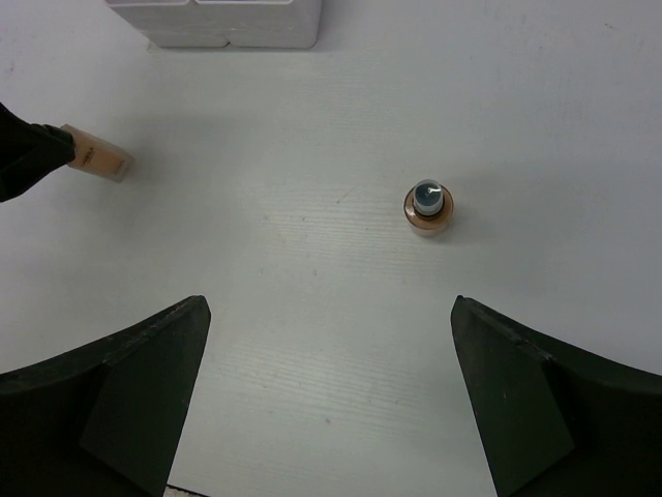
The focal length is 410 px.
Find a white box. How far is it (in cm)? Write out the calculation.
Position in the image: (173, 23)
Opposite edges: (131, 24), (318, 24)
Span in the image = 318 - 131 = 187 px
Real span ~ 18.1 cm
Distance = focal length * real span / span in the image = 410 * 18.1 / 187 = 39.7 cm
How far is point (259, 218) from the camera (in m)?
0.39
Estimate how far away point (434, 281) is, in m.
0.35
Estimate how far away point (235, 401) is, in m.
0.38
